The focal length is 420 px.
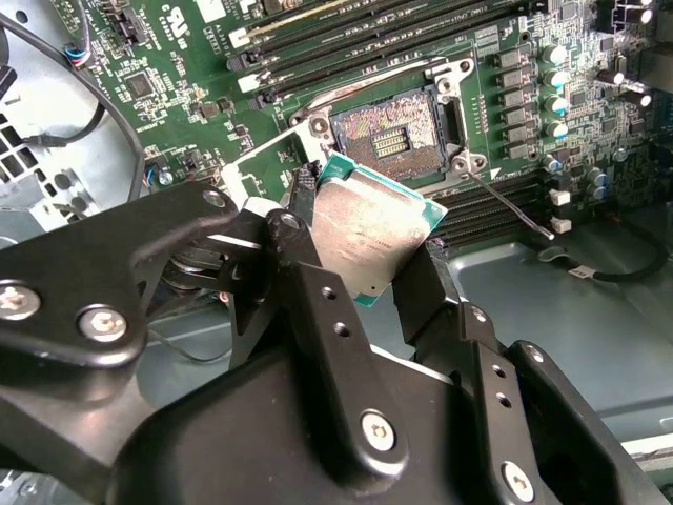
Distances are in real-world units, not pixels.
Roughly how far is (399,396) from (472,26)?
0.652ft

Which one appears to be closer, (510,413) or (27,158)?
(510,413)

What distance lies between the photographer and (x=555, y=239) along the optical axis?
0.268 meters

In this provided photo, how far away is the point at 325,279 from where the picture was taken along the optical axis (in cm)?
9.3

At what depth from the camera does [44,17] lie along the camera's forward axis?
21.4 cm

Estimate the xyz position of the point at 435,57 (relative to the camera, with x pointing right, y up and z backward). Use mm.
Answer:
(52, 100, -214)

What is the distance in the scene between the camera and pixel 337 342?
77 millimetres

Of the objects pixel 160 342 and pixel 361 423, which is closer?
pixel 361 423

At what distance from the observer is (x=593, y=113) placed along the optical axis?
233 millimetres

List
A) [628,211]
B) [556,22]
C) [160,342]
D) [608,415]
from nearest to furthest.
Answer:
[608,415] → [556,22] → [628,211] → [160,342]

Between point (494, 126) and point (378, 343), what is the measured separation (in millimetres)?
142

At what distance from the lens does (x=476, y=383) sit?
0.088 m

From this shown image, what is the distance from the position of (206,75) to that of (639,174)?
0.261 m

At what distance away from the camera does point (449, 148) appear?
24.1cm

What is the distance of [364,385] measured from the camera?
0.230 ft

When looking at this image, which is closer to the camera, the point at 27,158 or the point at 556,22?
the point at 556,22

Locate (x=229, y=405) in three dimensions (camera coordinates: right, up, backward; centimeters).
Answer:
(-1.6, -2.4, -6.4)

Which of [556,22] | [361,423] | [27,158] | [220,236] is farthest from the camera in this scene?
[27,158]

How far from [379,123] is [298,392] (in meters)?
0.189

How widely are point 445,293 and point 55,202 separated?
249 mm

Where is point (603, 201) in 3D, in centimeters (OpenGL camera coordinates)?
(17.0, 3.1, -26.2)

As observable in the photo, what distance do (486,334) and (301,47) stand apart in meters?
0.169

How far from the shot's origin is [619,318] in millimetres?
209
